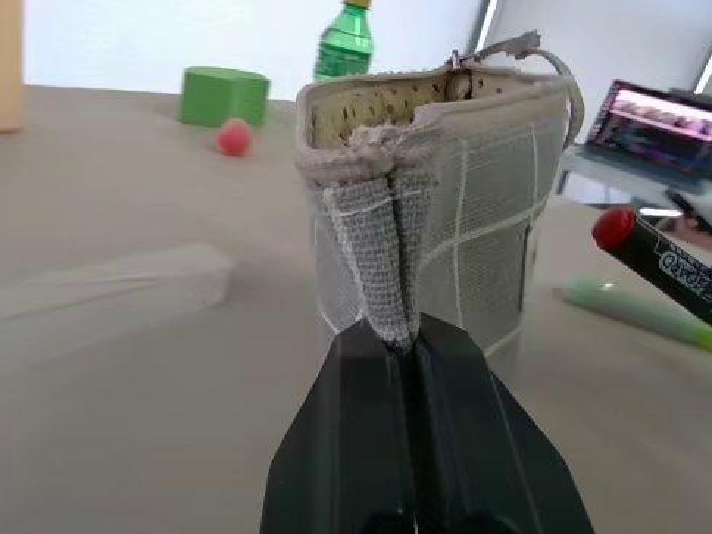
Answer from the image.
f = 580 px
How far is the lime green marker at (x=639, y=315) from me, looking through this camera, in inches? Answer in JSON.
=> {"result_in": 15.1}
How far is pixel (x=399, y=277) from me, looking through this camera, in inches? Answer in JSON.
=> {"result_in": 3.1}
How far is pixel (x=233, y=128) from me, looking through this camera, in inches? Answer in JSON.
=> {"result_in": 21.9}
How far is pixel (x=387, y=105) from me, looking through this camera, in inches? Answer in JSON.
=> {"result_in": 6.4}
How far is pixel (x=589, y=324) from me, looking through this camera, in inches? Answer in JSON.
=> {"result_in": 14.4}
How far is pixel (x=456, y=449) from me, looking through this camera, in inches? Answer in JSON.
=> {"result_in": 2.5}
